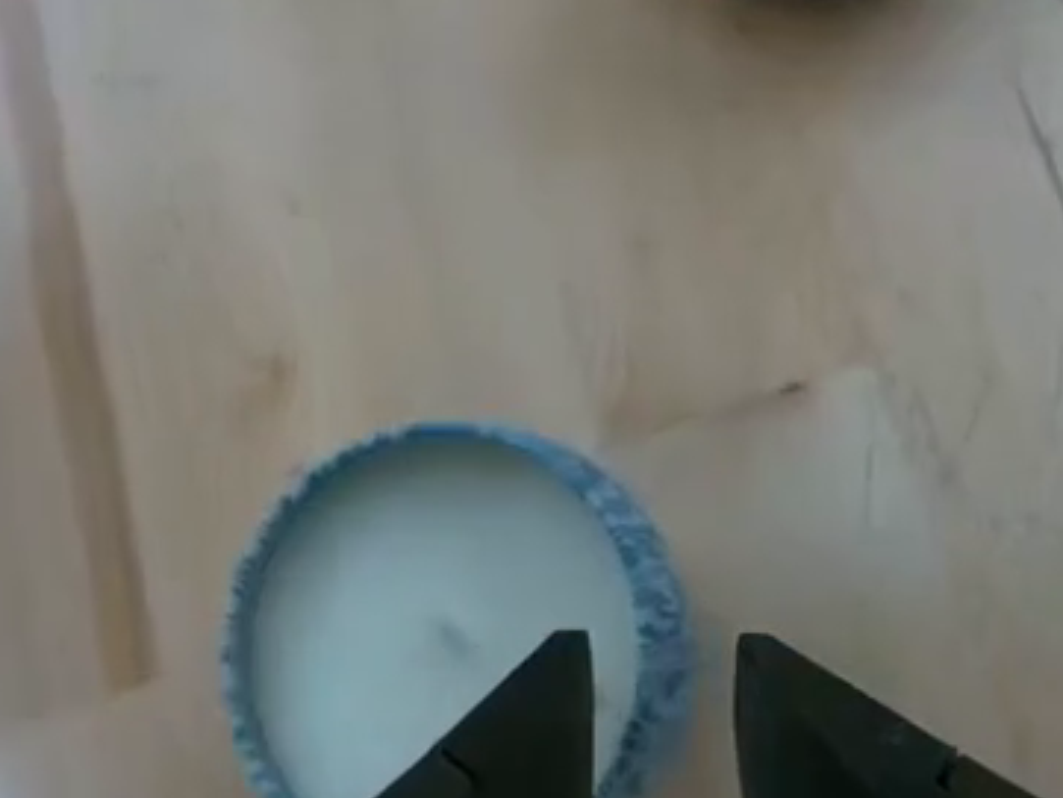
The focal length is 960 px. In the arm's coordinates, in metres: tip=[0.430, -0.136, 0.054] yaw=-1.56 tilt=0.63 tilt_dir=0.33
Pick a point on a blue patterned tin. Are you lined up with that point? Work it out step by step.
Blue patterned tin: at (451, 666)
Going straight down, the gripper lands at: (674, 673)
Error right in the picture ≈ -0.028 m
Error up in the picture ≈ 0.001 m
Picture right, in the arm's axes = (cos(yaw), sin(yaw)) = (cos(-1.56), sin(-1.56)) = (0.011, -1.000)
Picture up, in the arm's axes = (-sin(yaw), cos(yaw)) = (1.000, 0.011)
Move = error right · picture right + error up · picture up = -0.028 · (0.011, -1.000) + 0.001 · (1.000, 0.011) = (0.001, 0.028) m
Goal = tip + move = (0.430, -0.136) + (0.001, 0.028) = (0.431, -0.108) m
Distance to move = √(0.001² + 0.028²) = 0.028 m
Lined up (within 0.02 m)? 0.028 ≥ 0.02, so no
